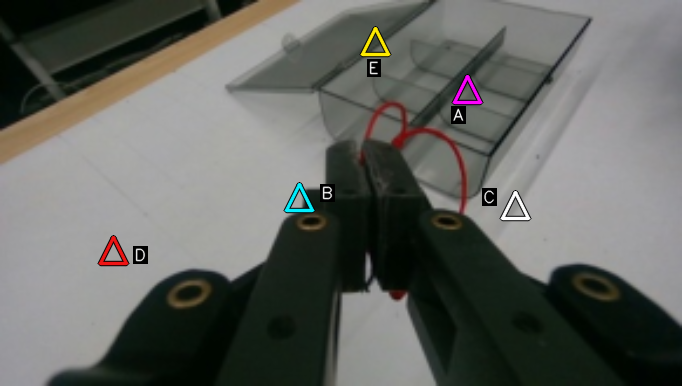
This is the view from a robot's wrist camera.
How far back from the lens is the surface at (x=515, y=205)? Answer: Close to 21.2 cm.
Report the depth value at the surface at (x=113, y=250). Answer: 21.7 cm, roughly.
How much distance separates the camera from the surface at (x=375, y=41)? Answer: Roughly 26.9 cm.
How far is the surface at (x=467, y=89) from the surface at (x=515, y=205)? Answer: It comes to 12.0 cm.
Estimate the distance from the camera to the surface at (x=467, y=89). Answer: About 28.7 cm.
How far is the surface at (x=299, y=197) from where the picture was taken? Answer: Estimated at 23.2 cm.
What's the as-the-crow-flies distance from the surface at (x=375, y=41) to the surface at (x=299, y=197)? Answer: Best guess: 13.7 cm.
